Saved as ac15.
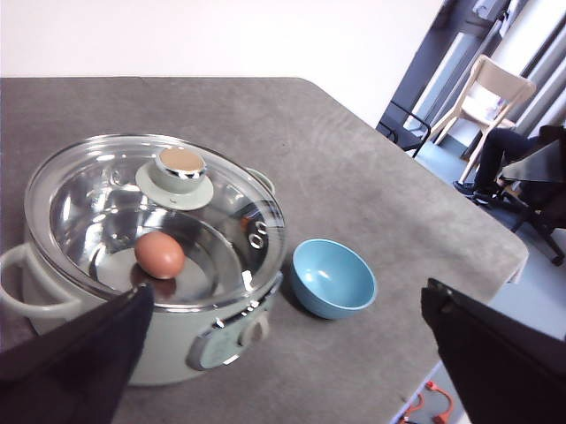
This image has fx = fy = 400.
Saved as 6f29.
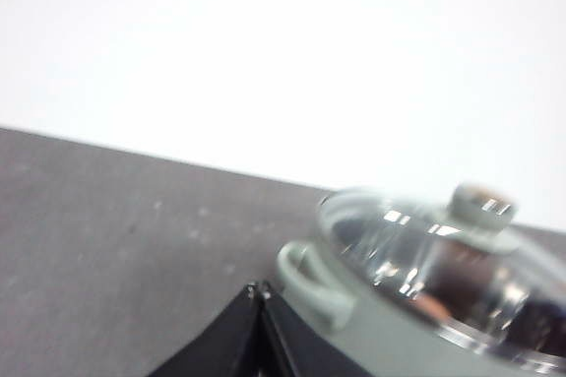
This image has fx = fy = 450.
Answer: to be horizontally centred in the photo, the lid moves left.
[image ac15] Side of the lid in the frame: left.
